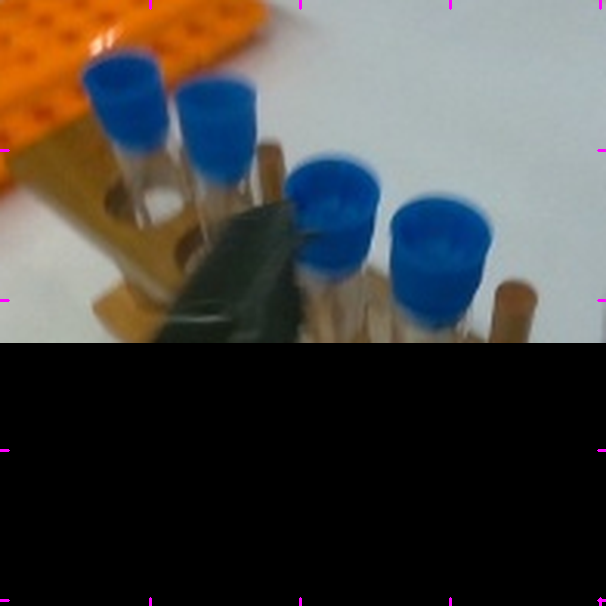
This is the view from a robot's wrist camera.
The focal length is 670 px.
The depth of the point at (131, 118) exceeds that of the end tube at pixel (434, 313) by 41mm.
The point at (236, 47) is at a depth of 387mm.
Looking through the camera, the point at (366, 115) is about 330mm away.
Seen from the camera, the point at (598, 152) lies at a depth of 290mm.
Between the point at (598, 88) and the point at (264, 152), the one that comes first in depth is the point at (264, 152).
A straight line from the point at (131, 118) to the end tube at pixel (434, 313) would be 78mm long.
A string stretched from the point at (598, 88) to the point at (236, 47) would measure 196mm.
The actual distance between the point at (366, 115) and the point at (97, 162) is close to 165mm.
